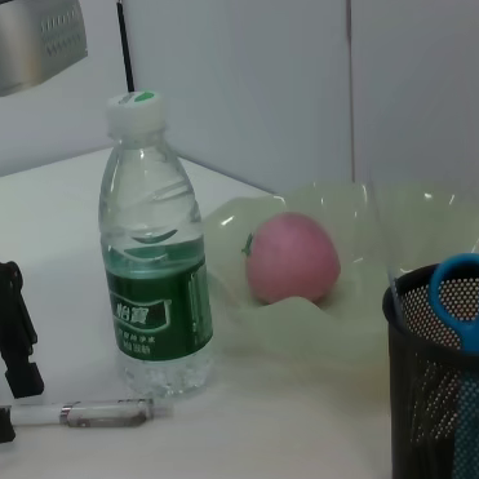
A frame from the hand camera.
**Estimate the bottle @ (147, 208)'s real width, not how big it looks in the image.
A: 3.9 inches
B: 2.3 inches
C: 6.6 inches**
B

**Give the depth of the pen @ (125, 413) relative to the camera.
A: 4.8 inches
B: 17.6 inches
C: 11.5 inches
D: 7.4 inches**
B

